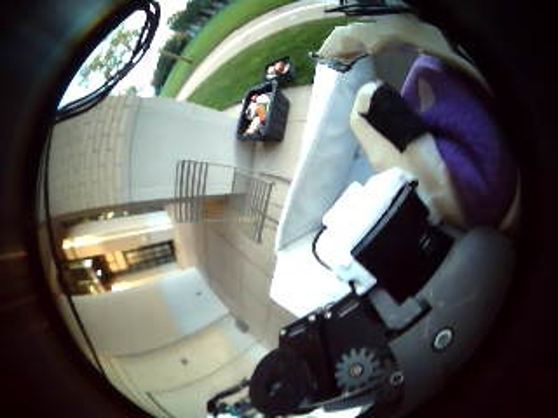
In this image, the depth of point [232, 316] is roughly 2355 mm.
As the crow flies, point [241, 114] to point [309, 173] is 1315 mm.
Point [241, 114] has a depth from the camera of 1080 mm.
Point [192, 262] appears at a camera distance of 3615 mm.
By my estimate, point [309, 173] is 135 mm from the camera.
Seen from the camera, point [257, 276] lies further off than point [297, 143] by about 506 mm.
